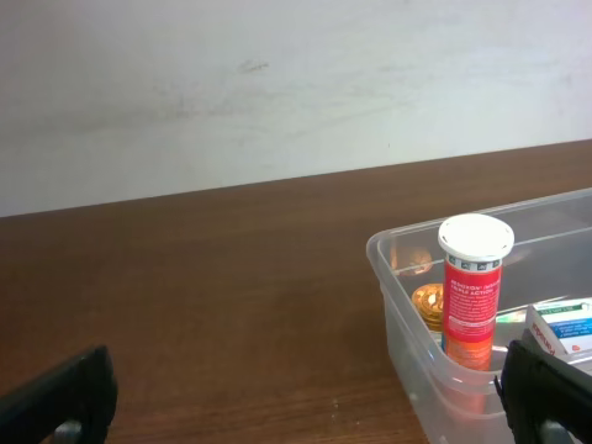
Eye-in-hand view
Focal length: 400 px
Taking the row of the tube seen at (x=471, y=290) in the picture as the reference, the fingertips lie below it.
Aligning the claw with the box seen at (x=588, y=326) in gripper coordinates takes 19.5 centimetres to the right and 11.5 centimetres down.
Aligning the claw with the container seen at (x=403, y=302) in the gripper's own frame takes 5.2 centimetres to the right and 6.7 centimetres down.
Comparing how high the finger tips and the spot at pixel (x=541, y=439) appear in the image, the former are higher.
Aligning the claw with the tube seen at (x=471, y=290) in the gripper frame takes 8.0 centimetres to the right and 4.6 centimetres down.
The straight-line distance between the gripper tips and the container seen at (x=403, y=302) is 14.1 centimetres.
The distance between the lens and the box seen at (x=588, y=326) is 27.8 centimetres.
